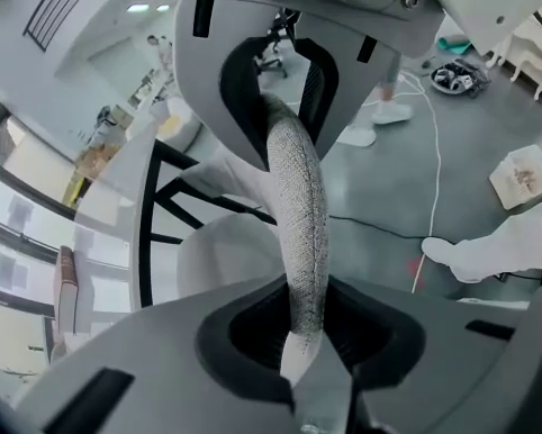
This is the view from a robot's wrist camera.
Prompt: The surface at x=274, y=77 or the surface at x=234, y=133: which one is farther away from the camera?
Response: The surface at x=274, y=77

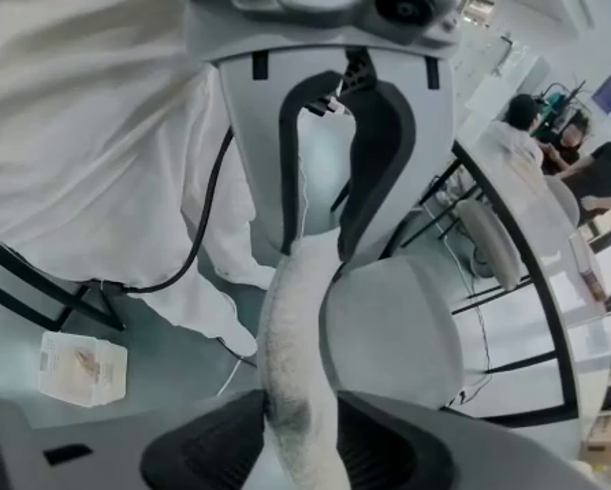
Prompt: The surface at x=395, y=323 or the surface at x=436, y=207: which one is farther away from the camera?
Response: The surface at x=436, y=207

